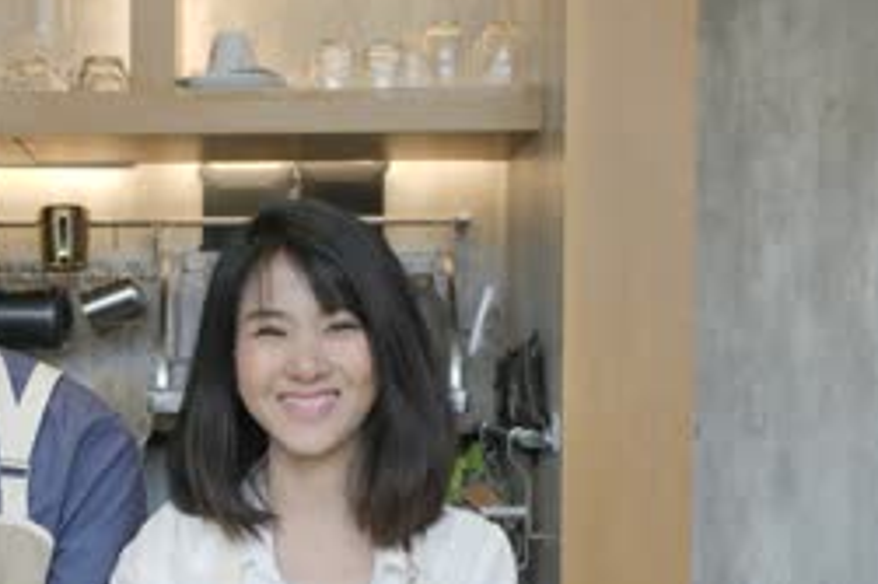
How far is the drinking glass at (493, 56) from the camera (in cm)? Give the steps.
Edge pixels: (496, 21), (496, 84)
Physical size ≈ 9.5 cm
Apparent size = 84 - 21 = 63 px
Focal length ≈ 1940 px
Distance = focal length * physical size / apparent size = 1940 * 9.5 / 63 = 292.5 cm
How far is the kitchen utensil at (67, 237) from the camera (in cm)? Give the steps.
Edge pixels: (64, 203), (64, 271)
Physical size ≈ 11.1 cm
Apparent size = 271 - 203 = 68 px
Distance = focal length * physical size / apparent size = 1940 * 11.1 / 68 = 316.7 cm
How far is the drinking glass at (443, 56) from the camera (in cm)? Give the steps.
Edge pixels: (443, 21), (443, 84)
Physical size ≈ 9.5 cm
Apparent size = 84 - 21 = 63 px
Distance = focal length * physical size / apparent size = 1940 * 9.5 / 63 = 292.5 cm
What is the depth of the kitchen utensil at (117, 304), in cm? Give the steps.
Edge pixels: (83, 317), (144, 290)
Physical size ≈ 11.2 cm
Apparent size = sqrt((144 - 83)^2 + (317 - 290)^2) = 67 px
Distance = focal length * physical size / apparent size = 1940 * 11.2 / 67 = 324.3 cm
